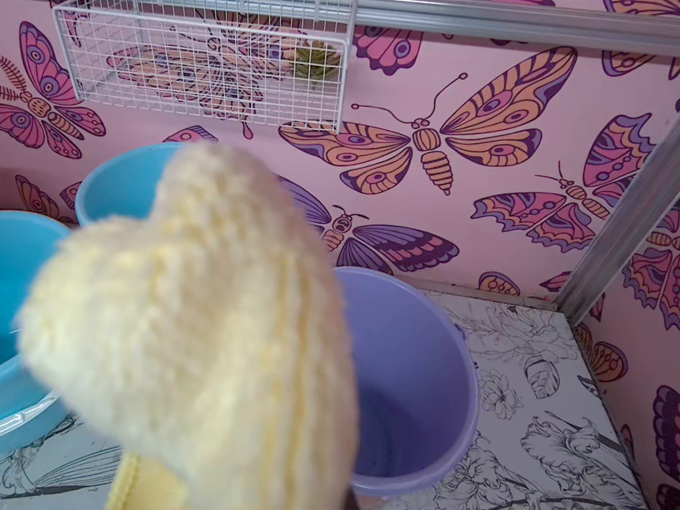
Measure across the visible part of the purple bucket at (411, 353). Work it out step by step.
Actual span ≈ 18.5 cm
Edge pixels: (402, 282), (418, 490)
Span in the image = √((418 − 402)² + (490 − 282)²) = 209 px
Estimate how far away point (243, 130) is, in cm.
60.6
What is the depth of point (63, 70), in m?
0.595
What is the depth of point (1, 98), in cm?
64.1
